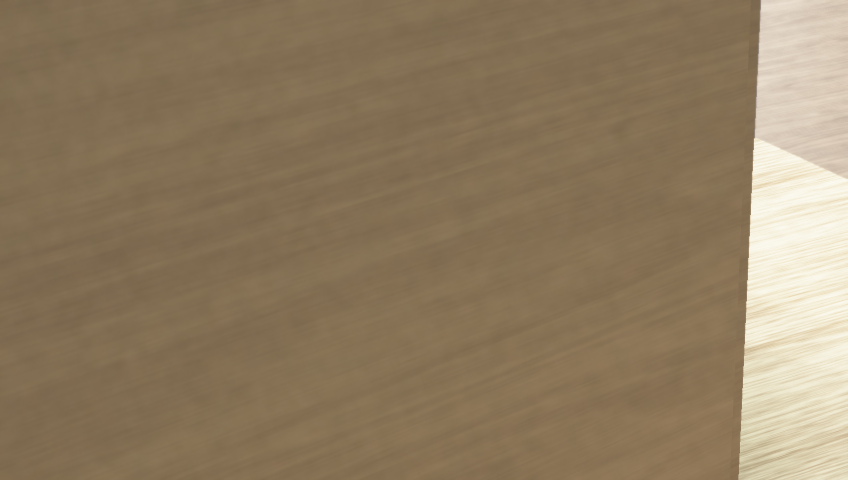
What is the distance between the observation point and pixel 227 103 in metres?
0.320

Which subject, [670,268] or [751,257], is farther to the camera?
[751,257]

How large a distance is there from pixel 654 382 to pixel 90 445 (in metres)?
0.164

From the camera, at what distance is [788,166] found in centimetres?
84.8

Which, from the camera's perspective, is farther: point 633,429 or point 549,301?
point 633,429

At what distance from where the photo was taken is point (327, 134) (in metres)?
0.338

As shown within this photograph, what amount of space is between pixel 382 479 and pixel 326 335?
0.043 meters

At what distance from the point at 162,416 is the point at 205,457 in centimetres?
1.6

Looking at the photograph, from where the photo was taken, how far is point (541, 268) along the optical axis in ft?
1.276

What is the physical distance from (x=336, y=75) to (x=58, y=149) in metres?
0.063

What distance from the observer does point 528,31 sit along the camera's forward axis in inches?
14.34

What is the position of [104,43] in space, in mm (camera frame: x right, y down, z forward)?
(-59, -36, 300)

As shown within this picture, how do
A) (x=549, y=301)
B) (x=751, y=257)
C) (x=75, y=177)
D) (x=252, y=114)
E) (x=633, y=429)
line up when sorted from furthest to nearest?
(x=751, y=257), (x=633, y=429), (x=549, y=301), (x=252, y=114), (x=75, y=177)

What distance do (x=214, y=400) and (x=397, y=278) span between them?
0.050m

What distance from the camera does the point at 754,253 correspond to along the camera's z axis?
2.450ft

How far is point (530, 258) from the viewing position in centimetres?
38.6

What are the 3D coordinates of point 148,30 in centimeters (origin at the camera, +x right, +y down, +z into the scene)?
(-5.2, -3.9, 30.5)

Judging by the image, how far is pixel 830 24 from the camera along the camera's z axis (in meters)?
4.461

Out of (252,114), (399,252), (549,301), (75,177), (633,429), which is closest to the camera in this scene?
(75,177)

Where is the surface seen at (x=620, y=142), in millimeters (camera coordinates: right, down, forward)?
(47, -24, 393)

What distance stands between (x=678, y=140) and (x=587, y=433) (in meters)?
0.078

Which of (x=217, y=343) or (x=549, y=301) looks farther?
(x=549, y=301)

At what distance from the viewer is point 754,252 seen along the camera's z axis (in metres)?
0.748
